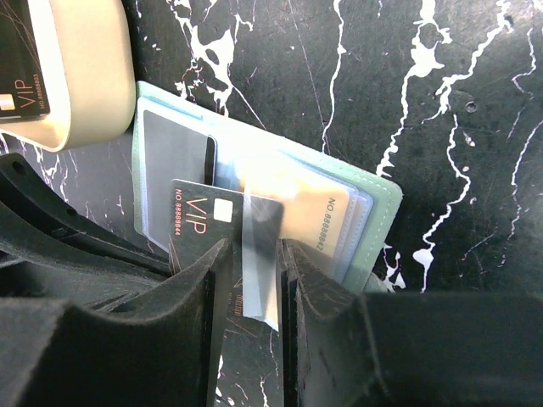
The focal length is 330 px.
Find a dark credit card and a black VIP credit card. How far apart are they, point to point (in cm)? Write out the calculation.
Dark credit card: pixel (206, 211), depth ≈ 15.7 cm
Black VIP credit card: pixel (23, 95), depth ≈ 24.4 cm
Offset across the image ≈ 17.5 cm
Depth offset = 24.4 - 15.7 = 8.7 cm
Straight-line distance = √(offset across the image² + depth offset²) = √(17.5² + 8.7²) = 19.5 cm
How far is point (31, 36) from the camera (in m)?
0.237
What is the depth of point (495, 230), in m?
0.108
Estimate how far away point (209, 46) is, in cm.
15.3
